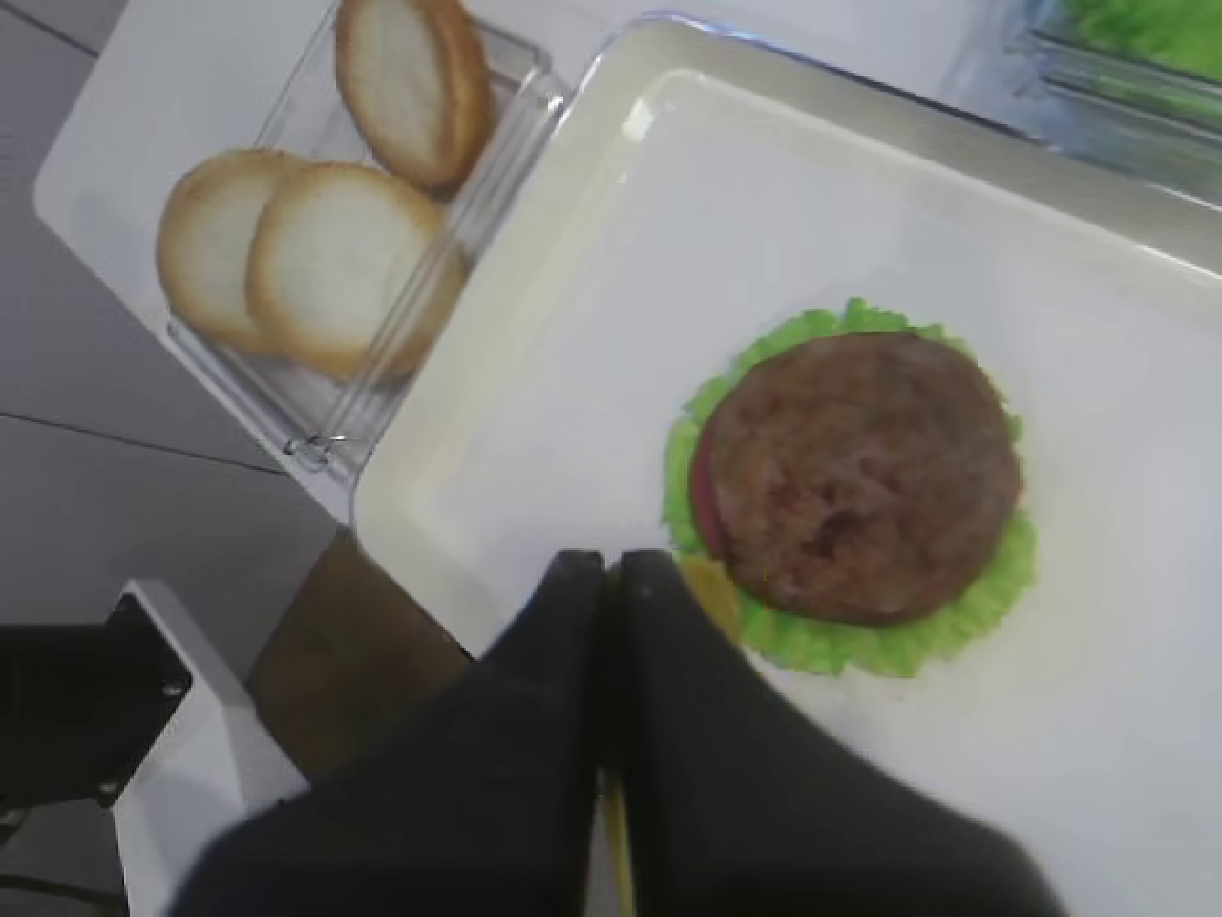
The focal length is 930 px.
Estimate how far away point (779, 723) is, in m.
0.076
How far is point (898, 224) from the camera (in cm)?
33.0
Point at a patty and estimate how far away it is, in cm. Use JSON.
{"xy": [860, 482], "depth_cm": 27.4}
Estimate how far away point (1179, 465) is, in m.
0.274
